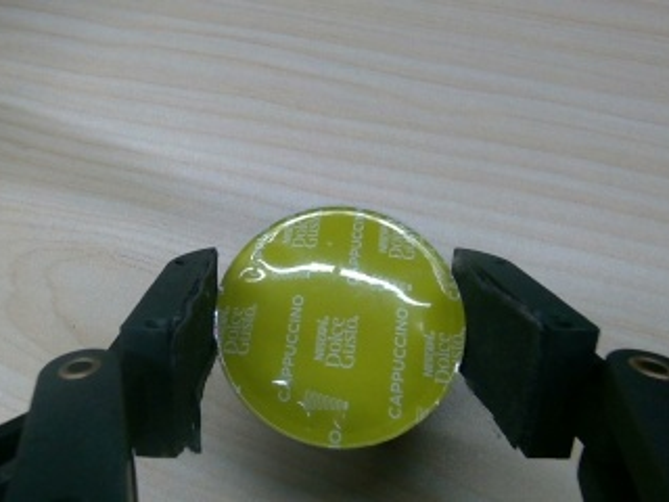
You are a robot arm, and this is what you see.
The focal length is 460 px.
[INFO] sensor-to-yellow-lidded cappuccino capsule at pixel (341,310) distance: 8cm
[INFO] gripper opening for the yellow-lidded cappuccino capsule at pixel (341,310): 4cm
